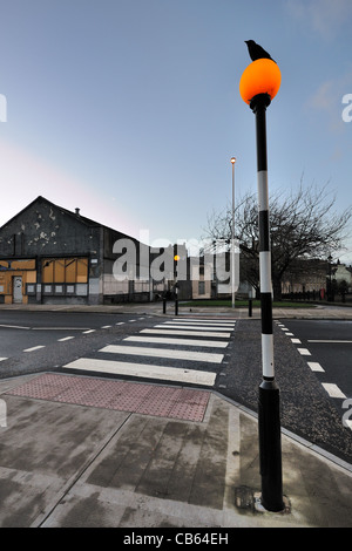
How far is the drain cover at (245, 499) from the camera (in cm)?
207.2
